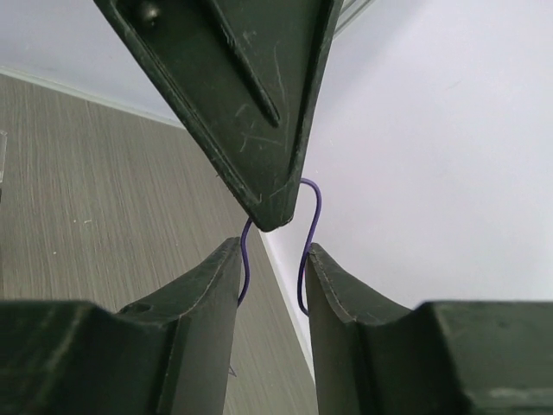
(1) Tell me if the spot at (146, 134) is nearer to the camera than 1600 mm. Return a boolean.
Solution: True
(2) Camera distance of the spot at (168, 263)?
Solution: Approx. 545 mm
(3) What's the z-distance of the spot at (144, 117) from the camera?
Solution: Approx. 681 mm
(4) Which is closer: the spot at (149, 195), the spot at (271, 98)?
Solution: The spot at (271, 98)
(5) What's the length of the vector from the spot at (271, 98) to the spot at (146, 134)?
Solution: Approx. 622 mm
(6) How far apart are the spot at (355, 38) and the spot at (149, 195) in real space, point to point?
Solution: Approx. 517 mm
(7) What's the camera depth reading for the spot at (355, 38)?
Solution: Approx. 694 mm
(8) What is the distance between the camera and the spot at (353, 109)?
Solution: Approx. 684 mm
